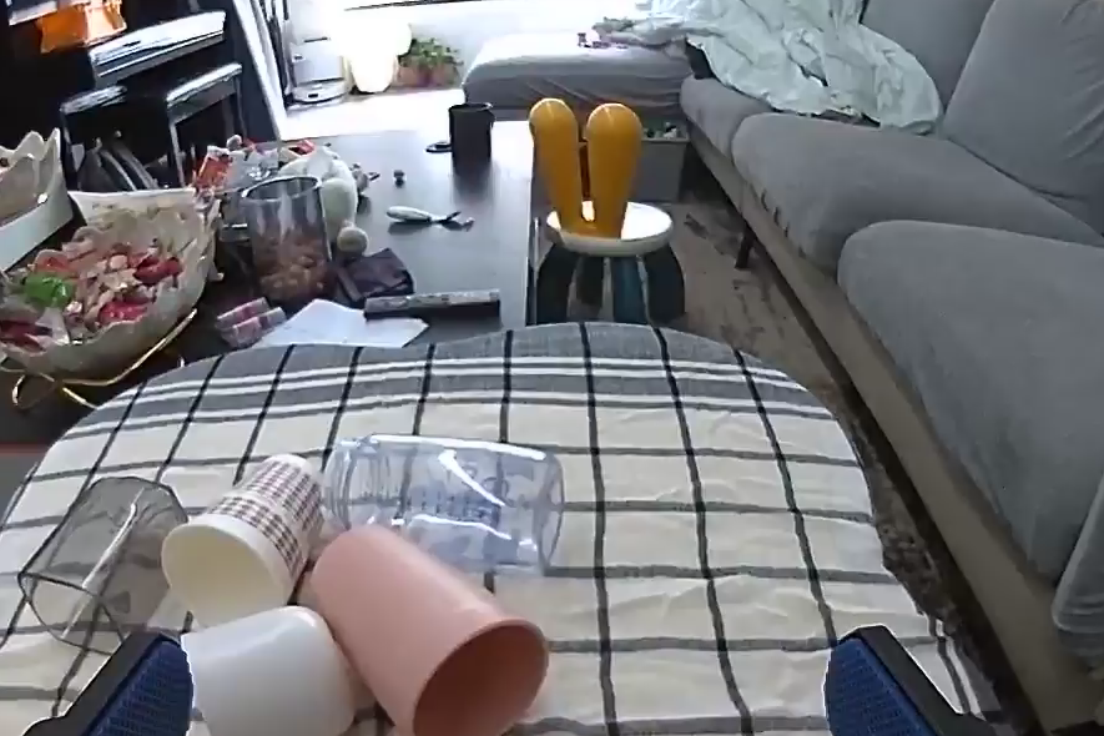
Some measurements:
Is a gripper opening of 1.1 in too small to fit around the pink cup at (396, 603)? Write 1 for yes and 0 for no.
1

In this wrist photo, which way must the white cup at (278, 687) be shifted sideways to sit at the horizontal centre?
right

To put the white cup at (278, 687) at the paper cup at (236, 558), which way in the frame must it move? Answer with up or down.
up

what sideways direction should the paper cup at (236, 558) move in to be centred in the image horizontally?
right

